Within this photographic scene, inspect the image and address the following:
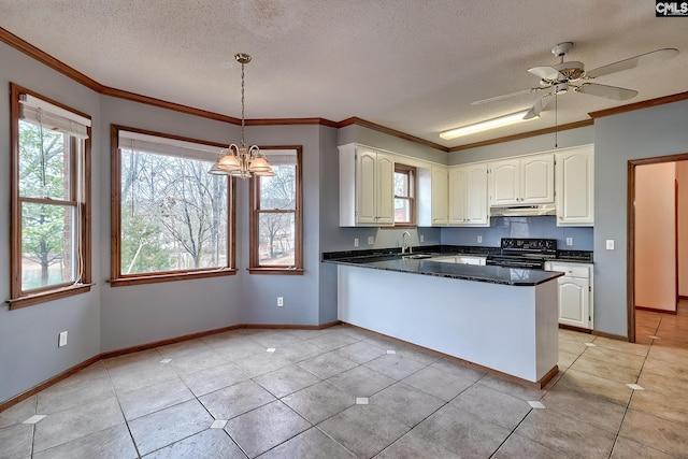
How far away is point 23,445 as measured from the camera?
6.55 ft

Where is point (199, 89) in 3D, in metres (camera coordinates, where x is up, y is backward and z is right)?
(1.39, -3.31, -1.43)

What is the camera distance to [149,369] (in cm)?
306

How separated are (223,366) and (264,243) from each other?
1612 mm

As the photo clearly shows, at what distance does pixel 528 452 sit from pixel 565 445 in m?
0.26

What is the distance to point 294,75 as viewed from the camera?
9.86ft

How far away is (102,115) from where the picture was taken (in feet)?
10.8

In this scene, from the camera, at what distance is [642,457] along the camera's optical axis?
1.89 metres

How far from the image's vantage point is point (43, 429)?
2.16m

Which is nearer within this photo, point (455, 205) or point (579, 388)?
point (579, 388)

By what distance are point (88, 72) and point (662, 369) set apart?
5.80 m

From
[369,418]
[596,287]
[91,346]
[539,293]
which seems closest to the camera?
[369,418]

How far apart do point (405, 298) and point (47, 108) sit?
364 cm

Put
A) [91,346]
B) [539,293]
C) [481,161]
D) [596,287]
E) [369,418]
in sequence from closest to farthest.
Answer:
[369,418]
[539,293]
[91,346]
[596,287]
[481,161]

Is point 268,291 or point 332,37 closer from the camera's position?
point 332,37

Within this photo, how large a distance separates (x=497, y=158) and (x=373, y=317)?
3154 millimetres

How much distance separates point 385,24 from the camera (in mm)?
2238

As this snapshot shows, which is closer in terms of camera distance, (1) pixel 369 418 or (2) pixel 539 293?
(1) pixel 369 418

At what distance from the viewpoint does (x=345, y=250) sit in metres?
4.50

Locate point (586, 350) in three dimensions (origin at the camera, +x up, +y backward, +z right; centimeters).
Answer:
(-128, -351, 255)

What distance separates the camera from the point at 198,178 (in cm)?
398

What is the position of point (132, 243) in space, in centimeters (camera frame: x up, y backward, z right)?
(-15, -353, -224)

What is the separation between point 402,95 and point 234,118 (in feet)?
6.91
